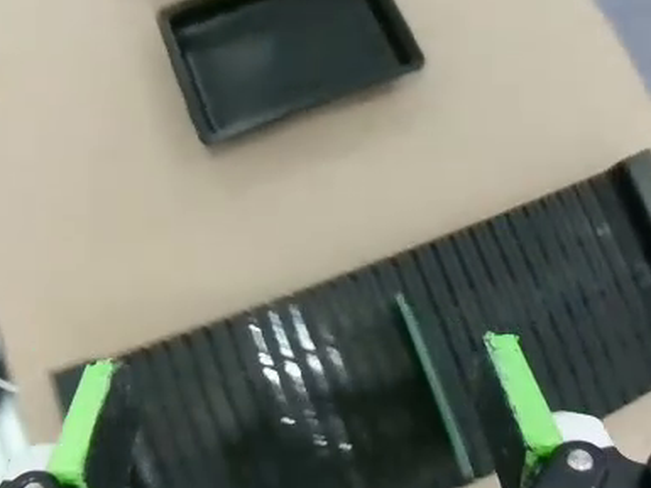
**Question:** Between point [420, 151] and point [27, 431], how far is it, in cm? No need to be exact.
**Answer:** About 38 centimeters

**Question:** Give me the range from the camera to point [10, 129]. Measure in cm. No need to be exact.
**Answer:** About 48 centimeters

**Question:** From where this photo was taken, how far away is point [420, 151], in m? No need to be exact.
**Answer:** About 0.48 meters

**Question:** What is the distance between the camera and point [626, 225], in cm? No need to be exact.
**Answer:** About 45 centimeters

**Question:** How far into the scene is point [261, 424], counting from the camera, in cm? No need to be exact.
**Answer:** About 42 centimeters

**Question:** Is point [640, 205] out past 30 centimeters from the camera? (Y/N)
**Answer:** Y

